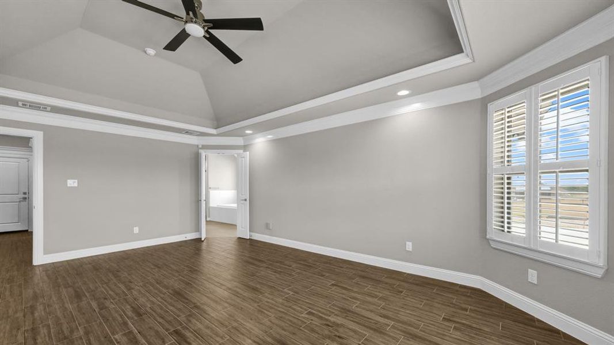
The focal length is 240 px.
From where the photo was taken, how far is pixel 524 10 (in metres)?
1.81

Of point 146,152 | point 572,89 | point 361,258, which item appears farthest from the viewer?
point 146,152

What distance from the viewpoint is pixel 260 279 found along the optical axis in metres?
3.48

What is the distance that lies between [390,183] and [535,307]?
2.09 meters

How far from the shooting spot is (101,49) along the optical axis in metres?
3.46

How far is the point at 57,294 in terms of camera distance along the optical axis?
2.99 metres

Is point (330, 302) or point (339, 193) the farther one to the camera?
point (339, 193)

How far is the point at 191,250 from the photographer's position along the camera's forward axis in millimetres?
4965

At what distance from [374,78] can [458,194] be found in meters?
1.92

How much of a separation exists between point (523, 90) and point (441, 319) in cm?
252

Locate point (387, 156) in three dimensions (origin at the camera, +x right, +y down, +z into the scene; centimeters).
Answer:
(129, -26, 388)

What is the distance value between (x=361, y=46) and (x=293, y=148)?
8.82ft

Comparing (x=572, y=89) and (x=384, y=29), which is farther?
(x=384, y=29)

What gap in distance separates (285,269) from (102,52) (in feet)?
13.9

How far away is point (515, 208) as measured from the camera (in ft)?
8.63

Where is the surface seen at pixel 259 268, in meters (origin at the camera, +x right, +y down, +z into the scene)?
(-0.76, 1.56, 3.90)

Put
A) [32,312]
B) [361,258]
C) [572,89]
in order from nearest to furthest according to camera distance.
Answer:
[572,89] → [32,312] → [361,258]

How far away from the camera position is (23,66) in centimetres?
332

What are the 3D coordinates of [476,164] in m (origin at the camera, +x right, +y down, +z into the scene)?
(2.18, -0.11, 3.10)

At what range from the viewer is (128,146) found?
5176 millimetres

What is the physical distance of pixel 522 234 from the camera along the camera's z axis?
2.54 m

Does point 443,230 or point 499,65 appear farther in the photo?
point 443,230

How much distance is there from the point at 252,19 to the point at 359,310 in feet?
10.4
